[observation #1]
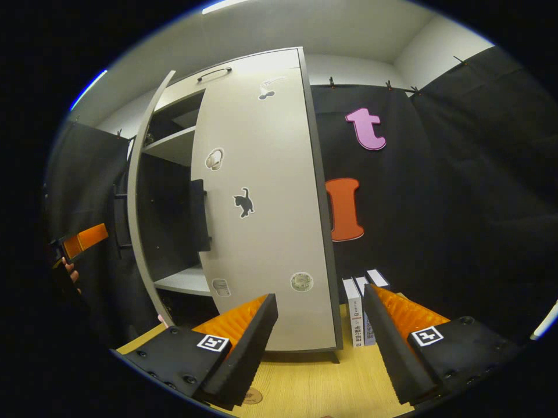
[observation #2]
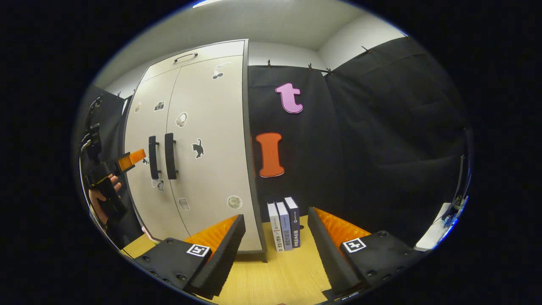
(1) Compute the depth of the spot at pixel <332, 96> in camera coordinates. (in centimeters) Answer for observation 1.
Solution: 83.2
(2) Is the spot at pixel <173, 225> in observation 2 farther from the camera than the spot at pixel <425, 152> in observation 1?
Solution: no
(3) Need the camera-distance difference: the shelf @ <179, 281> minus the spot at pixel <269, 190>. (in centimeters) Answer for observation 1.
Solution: 15.9
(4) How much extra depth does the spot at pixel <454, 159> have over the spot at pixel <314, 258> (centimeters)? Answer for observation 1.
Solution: 26.5
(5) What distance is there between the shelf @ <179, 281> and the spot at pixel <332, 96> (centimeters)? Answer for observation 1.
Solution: 119.0
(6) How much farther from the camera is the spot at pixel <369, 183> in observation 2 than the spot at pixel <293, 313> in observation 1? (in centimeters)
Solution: 42.5
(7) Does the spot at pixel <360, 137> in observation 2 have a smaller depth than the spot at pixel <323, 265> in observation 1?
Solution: no
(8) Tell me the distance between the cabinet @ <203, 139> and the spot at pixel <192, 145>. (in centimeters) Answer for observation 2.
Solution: 3.6
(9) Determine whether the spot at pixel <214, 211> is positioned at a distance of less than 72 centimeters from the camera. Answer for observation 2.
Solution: yes
